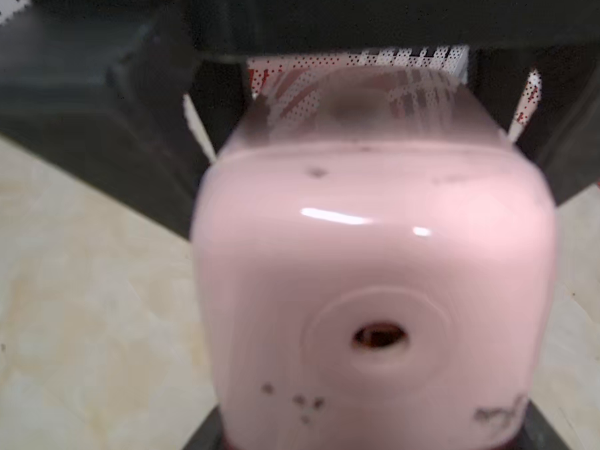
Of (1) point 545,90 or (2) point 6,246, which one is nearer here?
(1) point 545,90

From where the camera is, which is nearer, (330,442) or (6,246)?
(330,442)

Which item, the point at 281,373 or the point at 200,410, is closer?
the point at 281,373

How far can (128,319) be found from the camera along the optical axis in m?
0.263

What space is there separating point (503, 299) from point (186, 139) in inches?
2.11

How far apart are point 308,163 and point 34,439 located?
211 millimetres

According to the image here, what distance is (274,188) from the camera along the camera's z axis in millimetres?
61

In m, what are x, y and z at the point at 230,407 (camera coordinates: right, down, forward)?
(-0.010, 0.026, 0.075)

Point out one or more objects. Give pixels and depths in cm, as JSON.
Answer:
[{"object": "pink sharpener", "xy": [373, 274], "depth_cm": 5.8}]

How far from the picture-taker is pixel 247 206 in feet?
0.200

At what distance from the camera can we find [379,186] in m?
0.059

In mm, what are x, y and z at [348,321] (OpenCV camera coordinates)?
(7, 12, 62)

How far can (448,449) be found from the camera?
7.5 cm

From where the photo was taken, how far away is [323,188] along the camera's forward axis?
0.060m

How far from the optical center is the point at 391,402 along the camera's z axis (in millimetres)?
70

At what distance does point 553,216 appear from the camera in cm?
5.8

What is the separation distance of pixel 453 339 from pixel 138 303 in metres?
0.236
